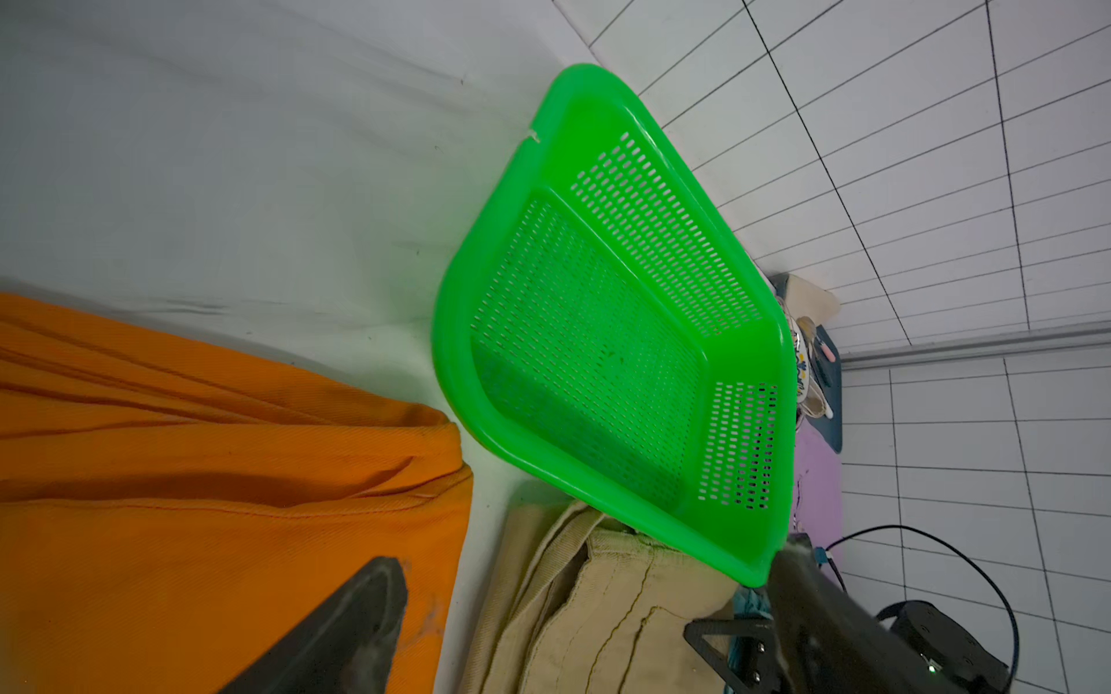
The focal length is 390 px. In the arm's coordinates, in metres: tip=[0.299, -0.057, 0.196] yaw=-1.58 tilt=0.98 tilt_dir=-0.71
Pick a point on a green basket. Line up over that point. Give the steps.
Green basket: at (615, 355)
Spot straight below the gripper: (561, 564)
Gap right in the image ≈ 0.224 m
Gap up in the image ≈ 0.101 m
Image right, in the arm's axes = (cos(yaw), sin(yaw)) = (cos(-1.58), sin(-1.58)) = (-0.009, -1.000)
Image up, in the arm's axes = (-sin(yaw), cos(yaw)) = (1.000, -0.009)
Move = gap right * image right + gap up * image up = 0.224 * (-0.009, -1.000) + 0.101 * (1.000, -0.009) = (0.099, -0.225) m
Target = tip + move = (0.299, -0.057) + (0.099, -0.225) = (0.398, -0.282) m
Length of the move = sqrt(0.099^2 + (-0.225)^2) = 0.246 m
Lined up before the move (within 0.02 m)? 0.246 >= 0.02, so no
